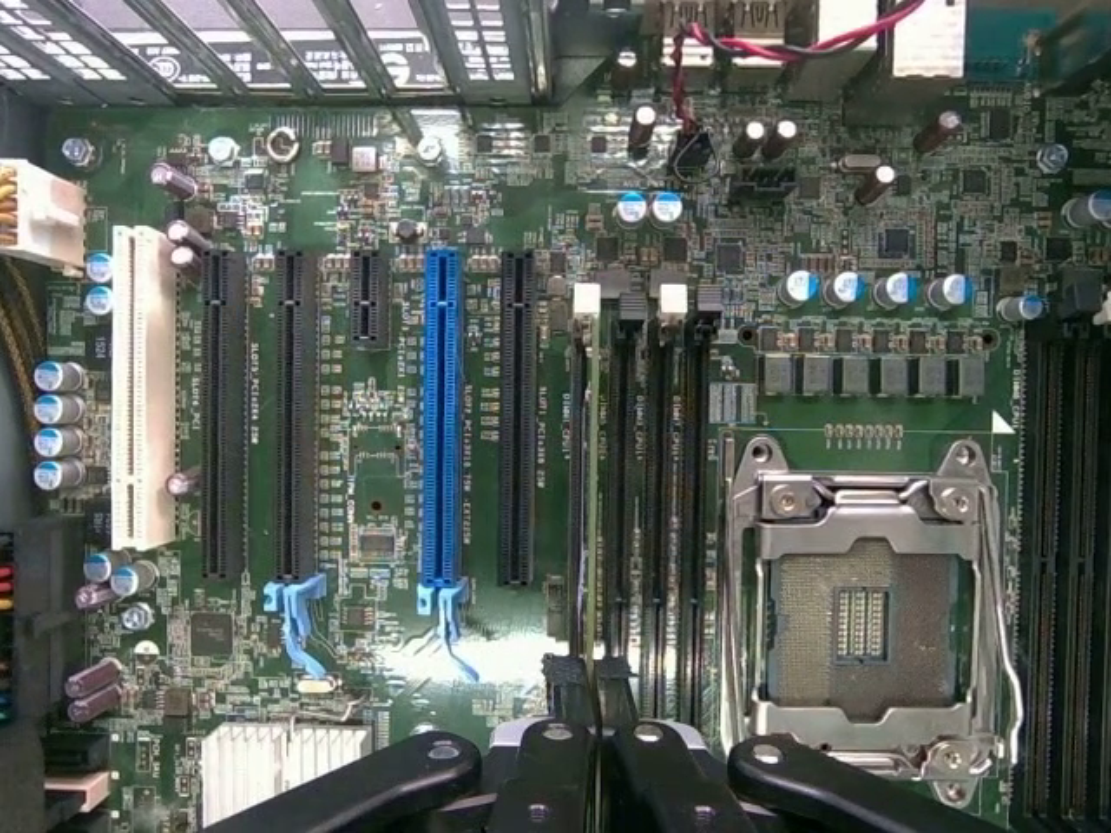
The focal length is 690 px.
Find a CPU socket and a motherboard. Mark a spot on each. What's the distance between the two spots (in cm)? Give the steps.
CPU socket: pixel (865, 629), depth ≈ 18.8 cm
Motherboard: pixel (464, 406), depth ≈ 19.2 cm
Offset across the image ≈ 12.7 cm
Depth offset = 19.2 − 18.8 = 0.4 cm
Total distance = √(offset across the image² + depth offset²) = √(12.7² + 0.4²) = 12.7 cm
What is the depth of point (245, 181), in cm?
19.2
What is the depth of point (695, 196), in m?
0.190
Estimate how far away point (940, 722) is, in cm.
18.5
